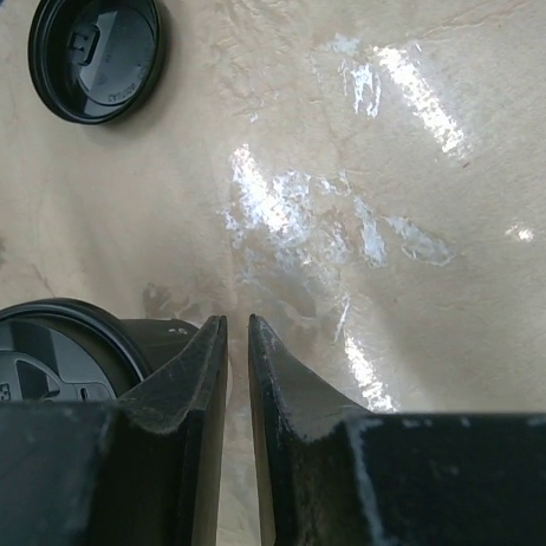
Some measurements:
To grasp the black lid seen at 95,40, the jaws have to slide left.
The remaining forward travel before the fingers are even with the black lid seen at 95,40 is 8.1 inches.
